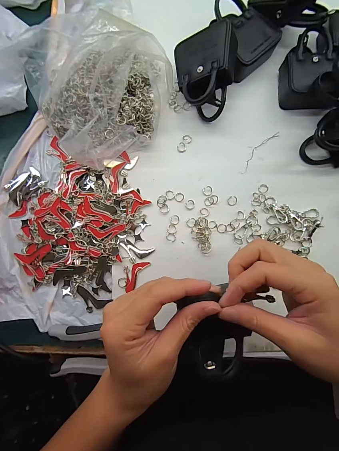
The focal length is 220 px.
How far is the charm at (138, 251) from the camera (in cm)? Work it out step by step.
Edges: (118, 235), (153, 252)
Actual span: about 5.0 cm
Apparent span = sqrt((153 - 118)^2 + (252 - 235)^2) = 39 px
Distance from the camera = focal length * actual span / apparent span = 220 * 5.0 / 39 = 28.2 cm
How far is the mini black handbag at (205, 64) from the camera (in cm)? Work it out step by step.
Edges: (202, 29), (215, 120)
Actual span: about 12.1 cm
Apparent span = sqrt((215 - 202)^2 + (120 - 29)^2) = 92 px
Distance from the camera = focal length * actual span / apparent span = 220 * 12.1 / 92 = 28.9 cm
